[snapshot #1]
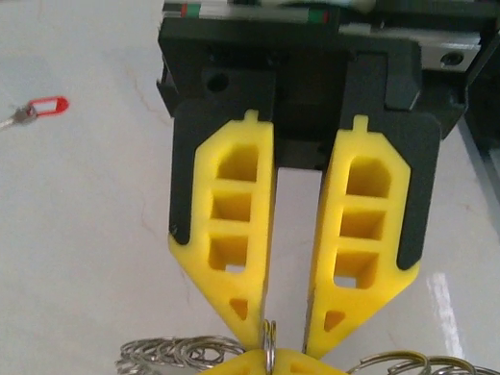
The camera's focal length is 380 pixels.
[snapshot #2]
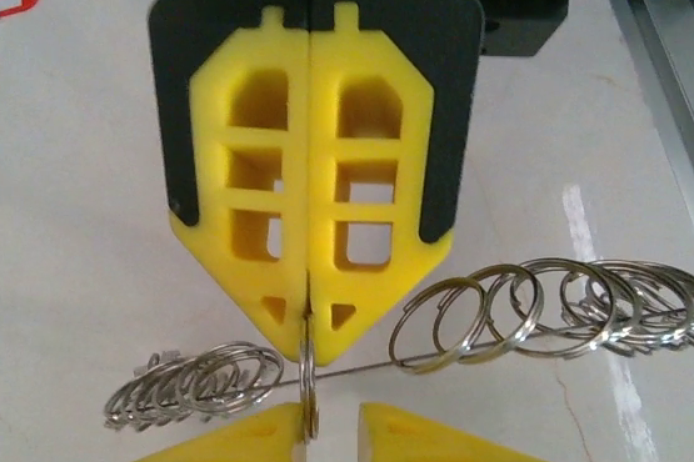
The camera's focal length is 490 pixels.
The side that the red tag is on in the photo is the left.
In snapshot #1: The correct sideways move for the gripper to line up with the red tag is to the left.
